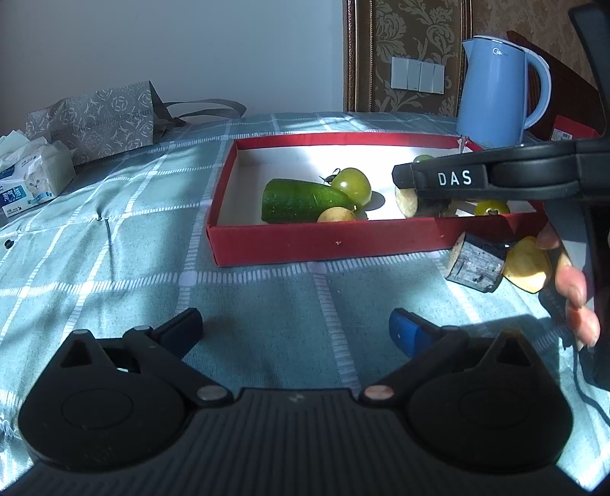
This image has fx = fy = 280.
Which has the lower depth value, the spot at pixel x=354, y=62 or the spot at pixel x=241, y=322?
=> The spot at pixel x=241, y=322
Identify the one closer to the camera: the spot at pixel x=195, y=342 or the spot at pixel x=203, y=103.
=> The spot at pixel x=195, y=342
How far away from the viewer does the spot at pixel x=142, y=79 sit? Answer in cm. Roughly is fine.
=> Approximately 58 cm
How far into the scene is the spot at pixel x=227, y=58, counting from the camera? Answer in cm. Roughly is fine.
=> Approximately 59 cm
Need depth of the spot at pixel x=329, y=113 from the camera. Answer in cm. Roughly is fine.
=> Approximately 58 cm
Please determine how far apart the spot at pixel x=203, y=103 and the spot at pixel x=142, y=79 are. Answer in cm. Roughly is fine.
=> Approximately 27 cm
